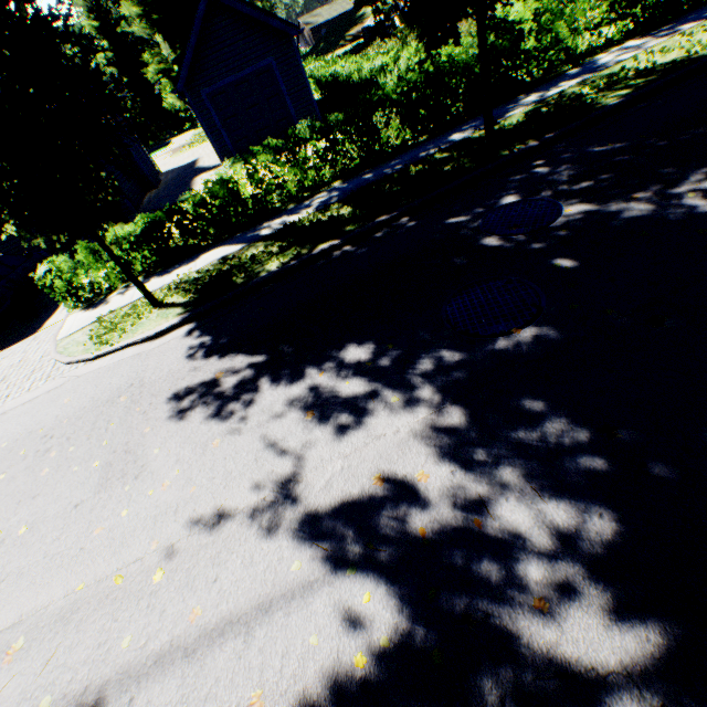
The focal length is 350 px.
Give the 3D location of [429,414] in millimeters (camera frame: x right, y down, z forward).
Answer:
(749, 607, 3498)

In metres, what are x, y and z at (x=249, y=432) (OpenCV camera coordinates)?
(-1.23, 0.93, 4.18)

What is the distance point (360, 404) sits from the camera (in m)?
3.88

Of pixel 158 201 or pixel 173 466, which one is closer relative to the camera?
pixel 173 466

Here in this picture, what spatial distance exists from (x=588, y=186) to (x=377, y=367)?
4.46m

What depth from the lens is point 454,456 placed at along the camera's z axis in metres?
3.11

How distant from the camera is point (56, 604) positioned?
3.42 meters

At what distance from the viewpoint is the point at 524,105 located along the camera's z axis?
8688 mm

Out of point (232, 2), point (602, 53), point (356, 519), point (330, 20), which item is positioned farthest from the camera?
point (330, 20)

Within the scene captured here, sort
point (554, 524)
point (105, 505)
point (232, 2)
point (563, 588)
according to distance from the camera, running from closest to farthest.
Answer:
point (563, 588), point (554, 524), point (105, 505), point (232, 2)

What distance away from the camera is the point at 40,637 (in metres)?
3.24

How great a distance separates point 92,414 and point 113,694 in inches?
159

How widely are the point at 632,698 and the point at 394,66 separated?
18430mm

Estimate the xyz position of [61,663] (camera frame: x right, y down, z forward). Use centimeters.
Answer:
(-249, 264, 301)

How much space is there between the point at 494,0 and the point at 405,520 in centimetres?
809

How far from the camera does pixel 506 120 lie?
833 cm

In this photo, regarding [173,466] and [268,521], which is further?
[173,466]

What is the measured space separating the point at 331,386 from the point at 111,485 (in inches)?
118

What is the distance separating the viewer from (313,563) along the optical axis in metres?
2.87

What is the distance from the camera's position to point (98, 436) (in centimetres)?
513

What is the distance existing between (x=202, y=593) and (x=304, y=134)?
9.54 meters

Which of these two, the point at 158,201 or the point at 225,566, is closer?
the point at 225,566

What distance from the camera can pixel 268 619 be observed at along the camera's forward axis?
8.86 feet
